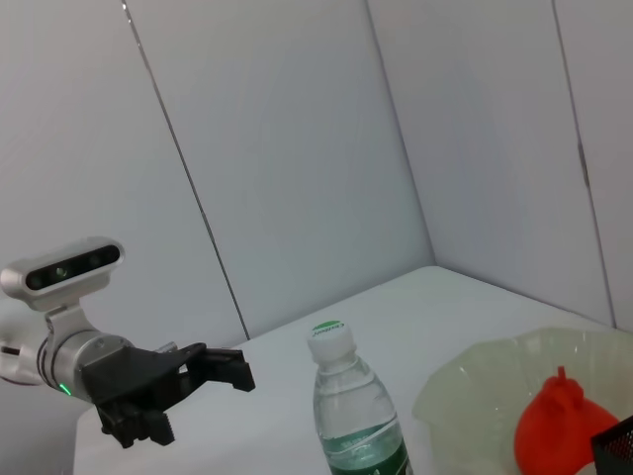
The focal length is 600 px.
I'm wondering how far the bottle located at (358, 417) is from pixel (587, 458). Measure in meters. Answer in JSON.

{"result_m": 0.163}

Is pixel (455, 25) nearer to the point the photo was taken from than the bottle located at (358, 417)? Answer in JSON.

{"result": false}

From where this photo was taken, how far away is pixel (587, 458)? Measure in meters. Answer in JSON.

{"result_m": 0.423}

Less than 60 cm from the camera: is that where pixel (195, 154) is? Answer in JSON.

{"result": false}

